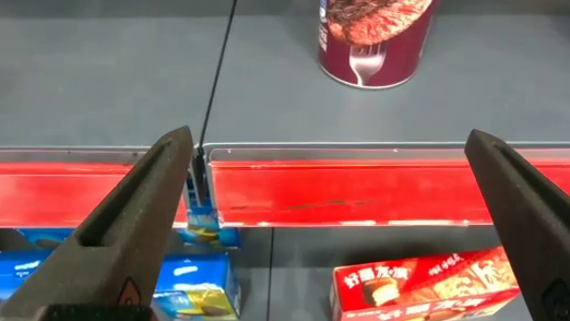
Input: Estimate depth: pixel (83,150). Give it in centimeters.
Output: Close to 20.2 centimeters.
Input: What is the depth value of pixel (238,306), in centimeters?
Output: Maybe 52.2 centimeters.
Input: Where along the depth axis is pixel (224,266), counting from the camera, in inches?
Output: Maybe 17.7 inches.
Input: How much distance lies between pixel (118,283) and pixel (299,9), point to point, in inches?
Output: roughly 10.0 inches
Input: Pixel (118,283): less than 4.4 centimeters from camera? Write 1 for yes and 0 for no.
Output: 0
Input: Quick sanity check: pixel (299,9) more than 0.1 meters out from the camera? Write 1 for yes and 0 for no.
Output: 1
